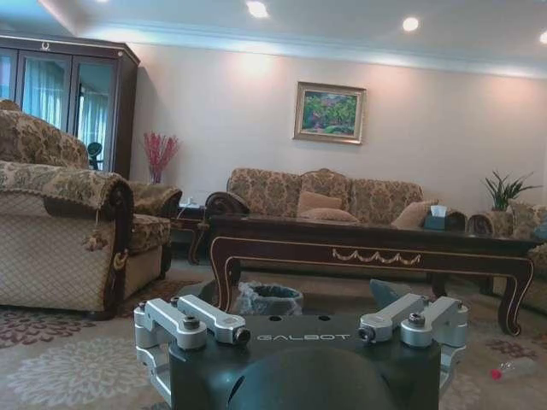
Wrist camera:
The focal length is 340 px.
Question: Looking at this photo, what's the depth of point column 108, row 30?
(a) 3.76 m (b) 1.92 m
Answer: a

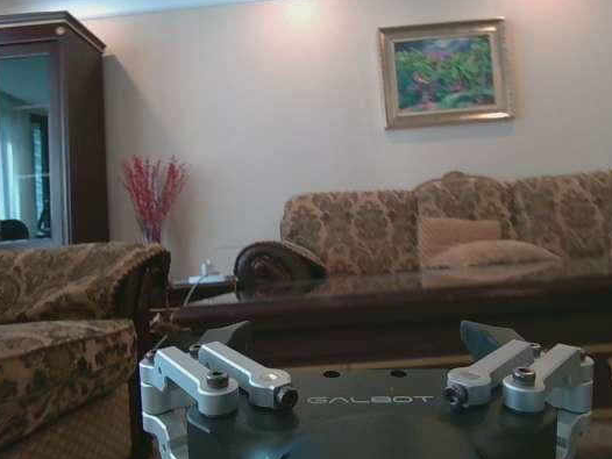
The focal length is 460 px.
Question: Looking at this photo, what's the depth of point column 156, row 12?
(a) 0.95 m (b) 3.07 m (c) 1.71 m (d) 0.53 m
Answer: b

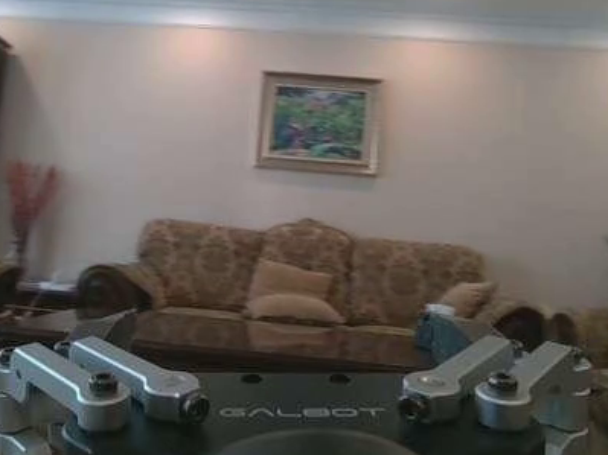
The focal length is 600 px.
Question: Looking at this photo, what's the depth of point column 351, row 221?
(a) 3.91 m (b) 6.23 m
Answer: a

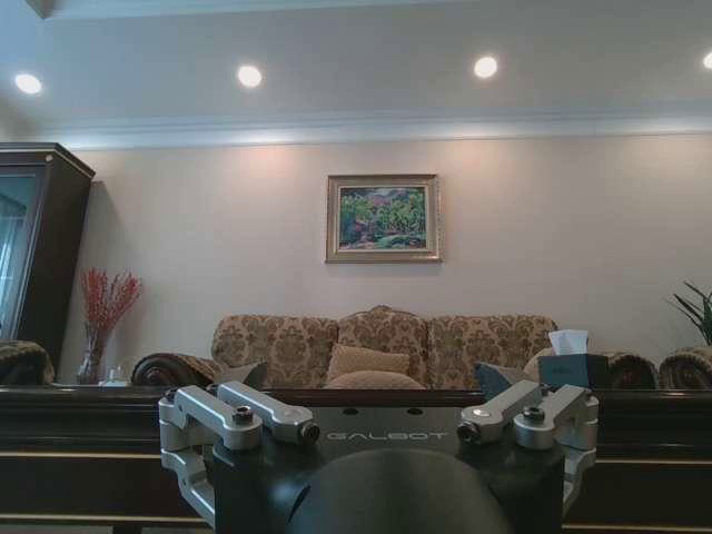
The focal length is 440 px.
Question: Looking at this photo, what's the depth of point column 388, row 260?
(a) 6.37 m (b) 13.54 m (c) 3.00 m
Answer: c

